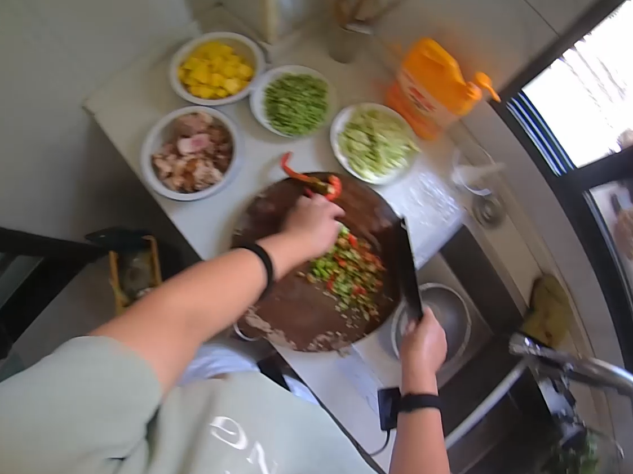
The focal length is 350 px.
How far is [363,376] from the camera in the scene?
2.141 ft

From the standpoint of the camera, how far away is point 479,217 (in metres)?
0.707

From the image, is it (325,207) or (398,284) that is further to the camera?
(398,284)

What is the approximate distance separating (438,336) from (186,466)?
0.425 metres

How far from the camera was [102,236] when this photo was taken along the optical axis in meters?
0.865

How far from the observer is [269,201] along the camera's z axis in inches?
24.84

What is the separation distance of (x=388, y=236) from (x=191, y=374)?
0.428 meters

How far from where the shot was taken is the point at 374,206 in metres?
0.655

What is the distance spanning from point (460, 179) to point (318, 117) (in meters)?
0.313

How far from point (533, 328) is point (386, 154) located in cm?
49.7

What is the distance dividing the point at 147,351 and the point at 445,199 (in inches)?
25.39

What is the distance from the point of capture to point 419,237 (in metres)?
0.674

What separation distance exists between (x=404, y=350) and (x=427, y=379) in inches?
2.33

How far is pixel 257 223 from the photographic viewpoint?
620 mm

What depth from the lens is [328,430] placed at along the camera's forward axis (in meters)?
0.342

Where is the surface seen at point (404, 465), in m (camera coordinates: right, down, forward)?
(0.126, 0.286, 0.364)

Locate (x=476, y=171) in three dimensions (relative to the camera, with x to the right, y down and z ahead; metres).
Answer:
(0.351, -0.143, 0.690)

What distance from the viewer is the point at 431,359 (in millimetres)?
482

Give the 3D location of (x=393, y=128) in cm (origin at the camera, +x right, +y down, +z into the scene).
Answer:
(16.1, -22.0, 67.3)
